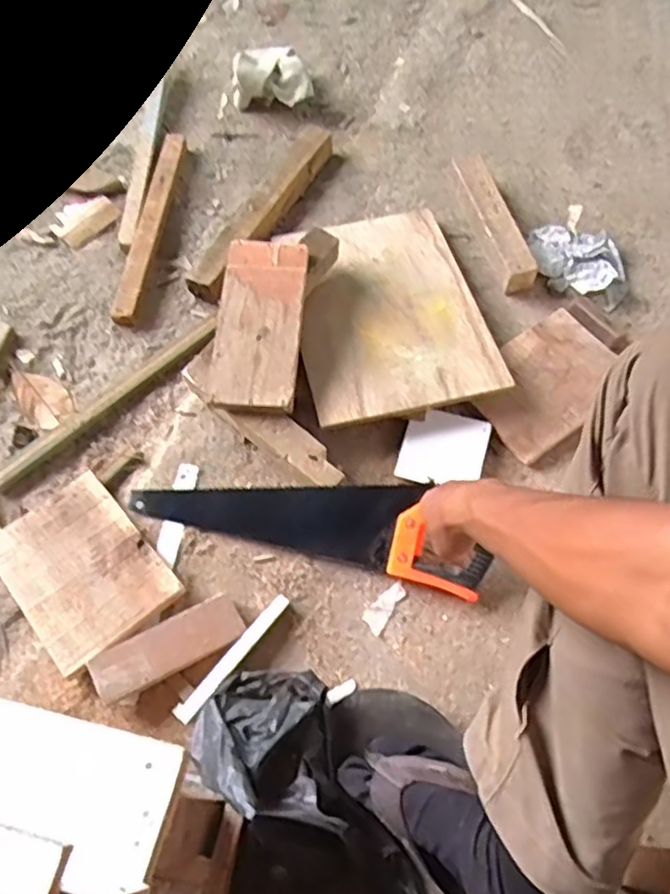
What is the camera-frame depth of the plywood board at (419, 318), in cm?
88.2
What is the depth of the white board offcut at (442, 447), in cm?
80.0
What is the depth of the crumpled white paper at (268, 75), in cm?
112.3
